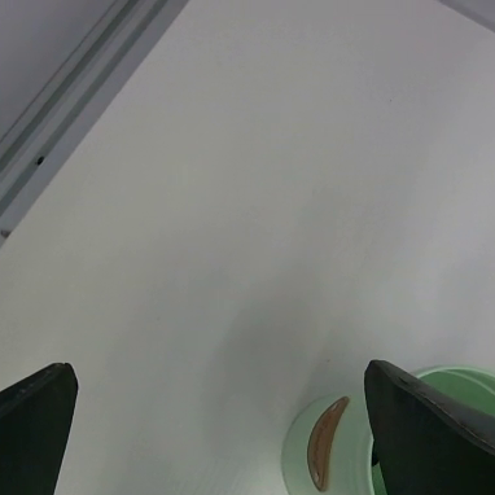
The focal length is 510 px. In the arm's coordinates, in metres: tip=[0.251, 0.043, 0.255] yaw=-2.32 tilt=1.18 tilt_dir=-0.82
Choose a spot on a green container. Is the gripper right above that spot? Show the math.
Green container: pixel (333, 481)
Where the gripper would land: (171, 432)
Offset right in the picture ≈ 0.082 m
Offset up in the picture ≈ -0.032 m
Picture right, in the arm's axes = (cos(yaw), sin(yaw)) = (cos(-2.32), sin(-2.32)) = (-0.681, -0.732)
Picture up, in the arm's axes = (-sin(yaw), cos(yaw)) = (0.732, -0.681)
Move = offset right * picture right + offset up * picture up = 0.082 * (-0.681, -0.732) + (-0.032) * (0.732, -0.681) = (-0.079, -0.038) m
New position = tip + move = (0.251, 0.043) + (-0.079, -0.038) = (0.172, 0.005) m
Length of the move = sqrt((-0.079)^2 + (-0.038)^2) = 0.088 m
Lined up (within 0.02 m)? 0.088 >= 0.02, so no
